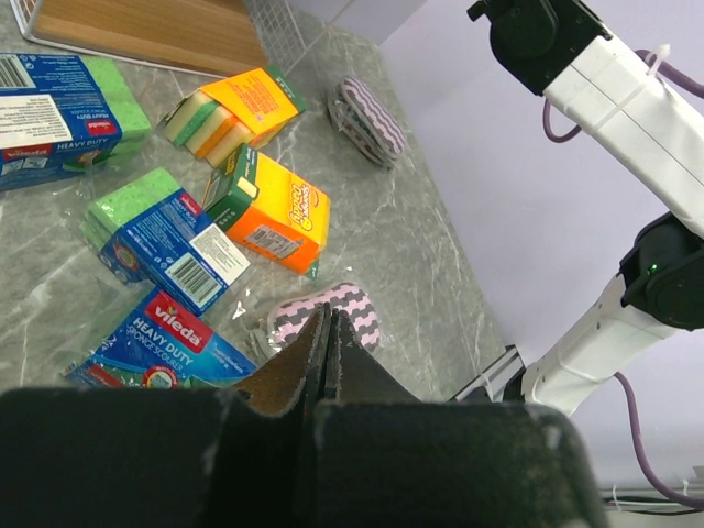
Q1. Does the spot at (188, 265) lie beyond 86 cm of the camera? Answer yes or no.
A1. no

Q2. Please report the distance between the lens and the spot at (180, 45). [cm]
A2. 50

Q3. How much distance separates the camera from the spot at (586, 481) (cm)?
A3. 3

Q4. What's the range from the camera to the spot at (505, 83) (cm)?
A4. 80

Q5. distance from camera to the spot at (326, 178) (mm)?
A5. 626

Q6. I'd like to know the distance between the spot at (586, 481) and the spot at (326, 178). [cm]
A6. 61

